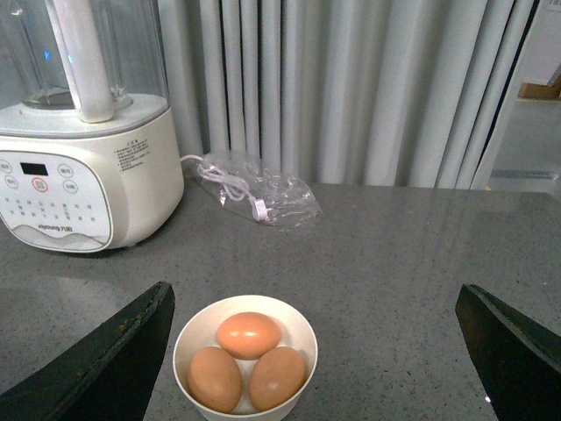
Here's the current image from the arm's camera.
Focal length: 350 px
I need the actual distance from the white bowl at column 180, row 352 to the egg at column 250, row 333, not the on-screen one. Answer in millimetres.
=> approx. 60 millimetres
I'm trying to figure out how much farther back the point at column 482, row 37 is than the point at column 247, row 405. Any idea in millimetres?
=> approx. 235 millimetres
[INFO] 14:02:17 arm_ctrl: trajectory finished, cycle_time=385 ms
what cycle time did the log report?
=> The log reported a cycle time of 385 ms.
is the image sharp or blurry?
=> mostly sharp
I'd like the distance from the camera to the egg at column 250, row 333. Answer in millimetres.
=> approx. 306 millimetres
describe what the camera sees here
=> A white bowl holding three brown eggs sits on a dark grey counter between two black gripper fingers, with a white kitchen appliance and a bagged white cord behind it.
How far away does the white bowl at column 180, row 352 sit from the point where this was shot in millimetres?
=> approx. 287 millimetres
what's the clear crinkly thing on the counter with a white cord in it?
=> a clear plastic bag
